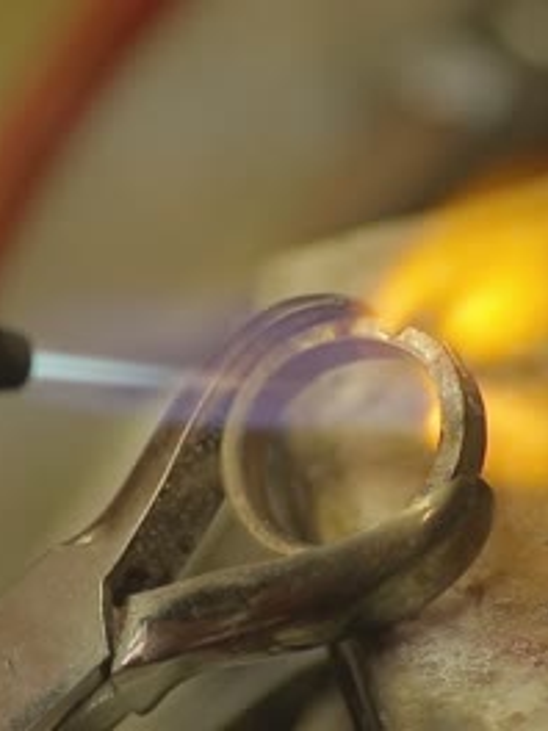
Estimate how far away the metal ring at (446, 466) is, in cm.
28.5
